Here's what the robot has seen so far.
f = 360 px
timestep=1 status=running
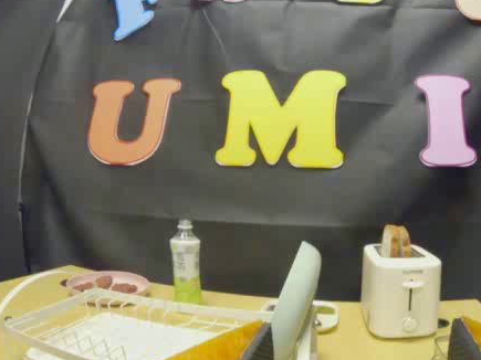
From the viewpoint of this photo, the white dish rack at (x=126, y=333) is 521 millimeters away.
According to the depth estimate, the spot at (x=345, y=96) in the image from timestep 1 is 930 millimeters from the camera.
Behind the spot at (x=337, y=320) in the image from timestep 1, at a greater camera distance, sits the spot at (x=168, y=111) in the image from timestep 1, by 428 millimeters.
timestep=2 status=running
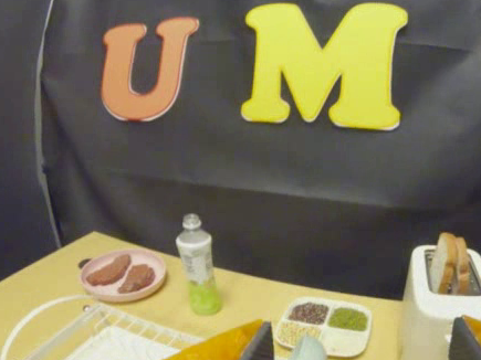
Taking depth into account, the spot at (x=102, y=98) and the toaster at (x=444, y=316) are 994 millimeters apart.
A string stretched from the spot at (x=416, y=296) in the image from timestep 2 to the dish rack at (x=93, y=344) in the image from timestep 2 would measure 539 millimeters.
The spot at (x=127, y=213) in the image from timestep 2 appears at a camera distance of 995 millimeters.
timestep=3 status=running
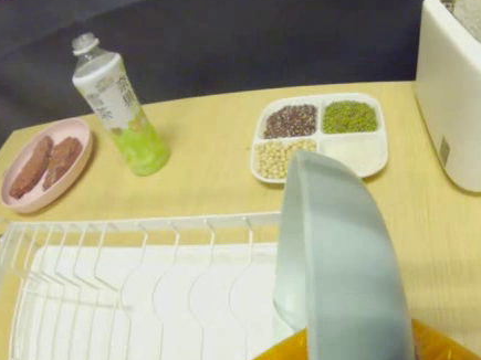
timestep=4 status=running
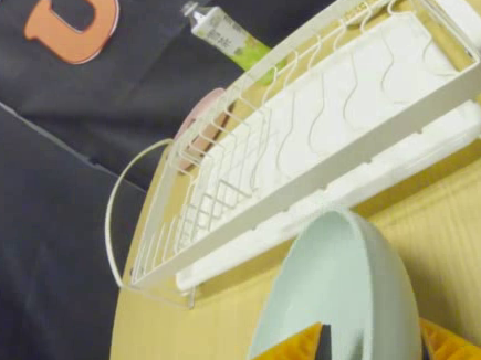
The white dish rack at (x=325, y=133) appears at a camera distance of 331 millimeters.
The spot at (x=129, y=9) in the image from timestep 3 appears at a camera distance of 552 millimeters.
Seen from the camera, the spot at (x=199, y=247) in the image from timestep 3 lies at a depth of 361 millimeters.
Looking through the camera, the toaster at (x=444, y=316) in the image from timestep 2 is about 364 millimeters away.
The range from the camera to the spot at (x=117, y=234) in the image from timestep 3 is 409 millimeters.
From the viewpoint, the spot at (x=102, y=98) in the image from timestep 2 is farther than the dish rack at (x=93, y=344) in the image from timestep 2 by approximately 428 millimeters.
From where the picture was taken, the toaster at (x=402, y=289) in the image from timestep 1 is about 509 millimeters away.
